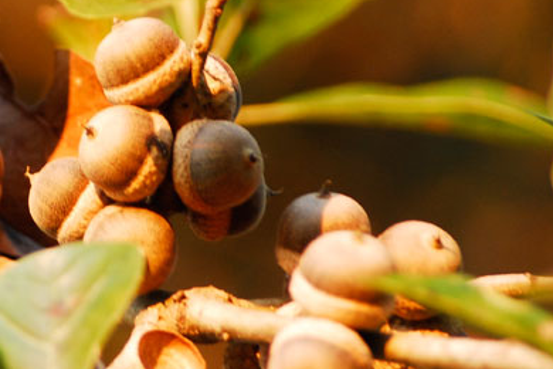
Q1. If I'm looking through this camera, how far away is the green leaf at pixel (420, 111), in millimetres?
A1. 183

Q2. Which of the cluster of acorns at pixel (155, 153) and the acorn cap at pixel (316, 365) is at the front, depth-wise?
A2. acorn cap

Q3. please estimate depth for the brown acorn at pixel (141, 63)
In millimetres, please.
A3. 175

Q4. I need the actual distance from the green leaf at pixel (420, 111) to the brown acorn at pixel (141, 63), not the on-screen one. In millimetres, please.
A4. 40

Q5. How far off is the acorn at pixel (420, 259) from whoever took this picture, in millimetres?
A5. 158

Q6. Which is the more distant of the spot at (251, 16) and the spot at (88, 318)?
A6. spot at (251, 16)

